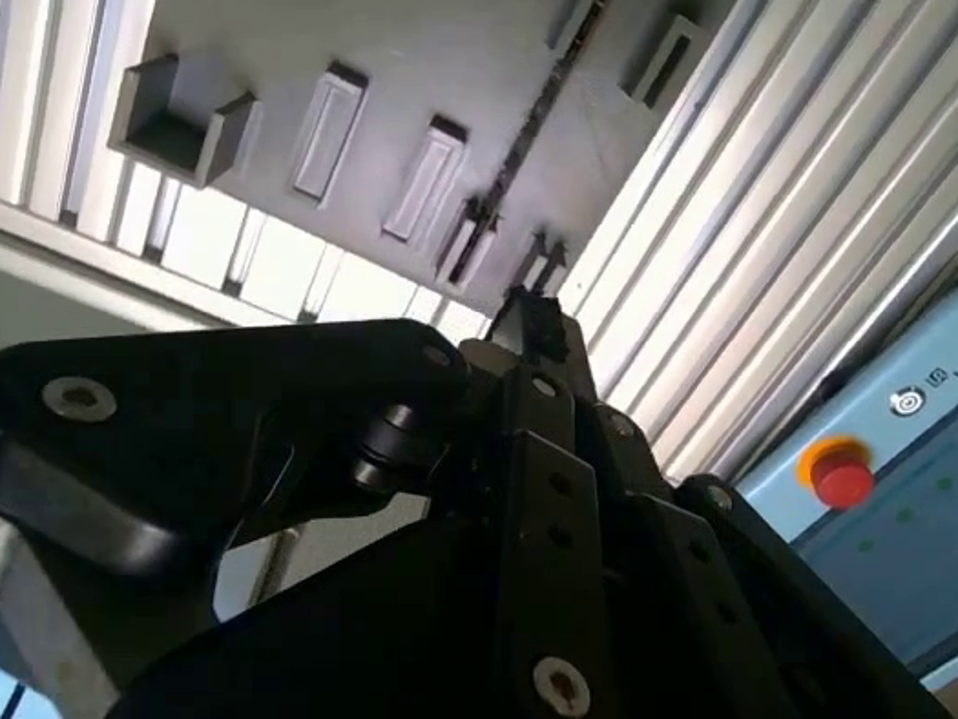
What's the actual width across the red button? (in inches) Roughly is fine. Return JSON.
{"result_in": 1}

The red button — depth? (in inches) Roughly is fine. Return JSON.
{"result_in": 14}

